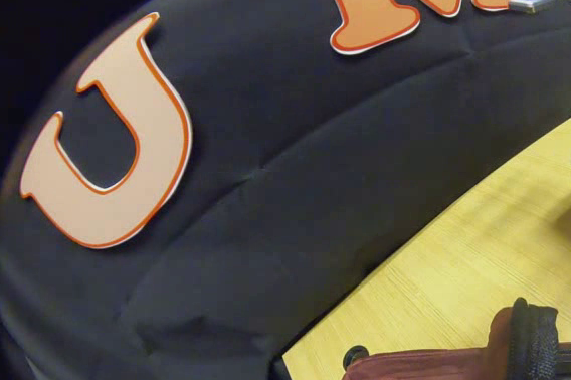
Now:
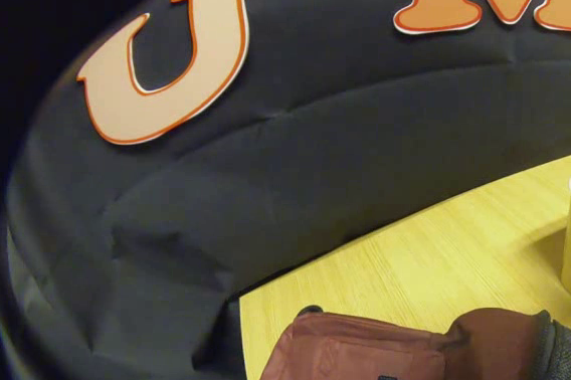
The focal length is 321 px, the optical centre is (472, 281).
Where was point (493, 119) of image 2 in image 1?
[469, 114]
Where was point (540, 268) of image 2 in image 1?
[565, 249]
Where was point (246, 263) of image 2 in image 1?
[278, 323]
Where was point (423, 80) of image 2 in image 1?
[387, 96]
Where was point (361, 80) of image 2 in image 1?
[324, 115]
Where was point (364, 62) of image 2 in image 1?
[320, 96]
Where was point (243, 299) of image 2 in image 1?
[287, 355]
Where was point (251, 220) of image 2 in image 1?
[267, 280]
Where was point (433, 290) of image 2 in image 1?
[466, 299]
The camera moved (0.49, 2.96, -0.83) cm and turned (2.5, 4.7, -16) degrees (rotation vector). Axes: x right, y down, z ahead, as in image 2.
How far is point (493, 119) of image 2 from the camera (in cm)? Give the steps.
In image 1: (469, 114)
Lens distortion: too large to triangulate
Estimated depth ≈ 47.0 cm
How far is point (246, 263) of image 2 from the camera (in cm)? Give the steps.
In image 1: (278, 323)
Lens distortion: too large to triangulate
Estimated depth ≈ 44.3 cm
